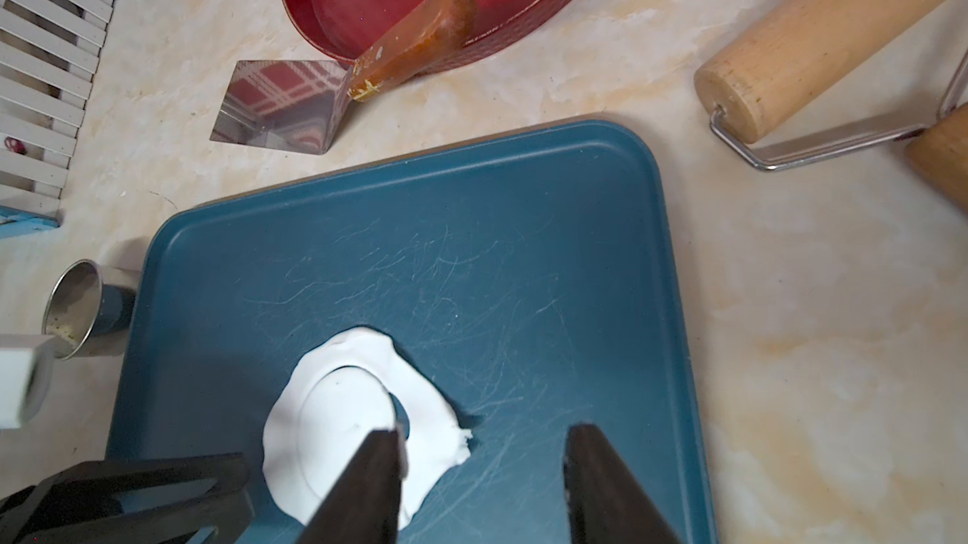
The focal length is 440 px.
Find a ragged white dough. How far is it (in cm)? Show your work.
Position in the image: (335, 404)
Opposite edges: (287, 514), (417, 372)
Size in pixels = √((417 − 287)² + (514 − 372)²) = 193 px
Actual size ≈ 10.3 cm
Distance from the camera = focal length × actual size ÷ size in pixels = 440 × 10.3 ÷ 193 = 23.5 cm
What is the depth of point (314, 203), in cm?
29.9
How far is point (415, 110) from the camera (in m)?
0.294
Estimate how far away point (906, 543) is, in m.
0.152
